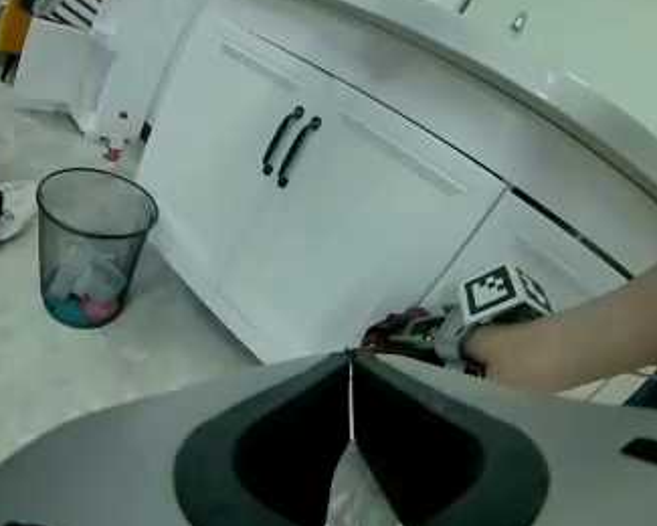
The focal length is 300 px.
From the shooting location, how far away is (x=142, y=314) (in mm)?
660

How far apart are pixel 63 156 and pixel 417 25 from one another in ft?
3.942

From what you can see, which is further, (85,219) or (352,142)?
(85,219)

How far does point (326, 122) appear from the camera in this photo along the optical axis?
40.8cm

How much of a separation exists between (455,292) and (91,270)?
2.076ft

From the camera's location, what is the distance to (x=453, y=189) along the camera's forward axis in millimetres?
359

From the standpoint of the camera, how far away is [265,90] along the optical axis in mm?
435

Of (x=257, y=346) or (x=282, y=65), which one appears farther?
(x=257, y=346)

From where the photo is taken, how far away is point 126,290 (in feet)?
2.050

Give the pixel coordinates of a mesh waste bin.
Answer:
(94, 245)

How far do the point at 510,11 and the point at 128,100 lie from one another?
4.800 feet

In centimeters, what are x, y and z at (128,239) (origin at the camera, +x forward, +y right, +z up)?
(48.5, -35.0, 3.1)

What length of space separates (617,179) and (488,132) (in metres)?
0.172

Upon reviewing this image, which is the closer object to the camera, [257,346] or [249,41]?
[249,41]

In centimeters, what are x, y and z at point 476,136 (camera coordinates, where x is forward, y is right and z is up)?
(32.9, 18.2, 15.2)

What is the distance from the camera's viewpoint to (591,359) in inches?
7.93

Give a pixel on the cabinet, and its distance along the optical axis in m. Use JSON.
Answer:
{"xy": [340, 201], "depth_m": 0.430}

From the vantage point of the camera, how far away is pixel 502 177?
32.9 cm

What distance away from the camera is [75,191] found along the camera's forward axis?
53.0cm
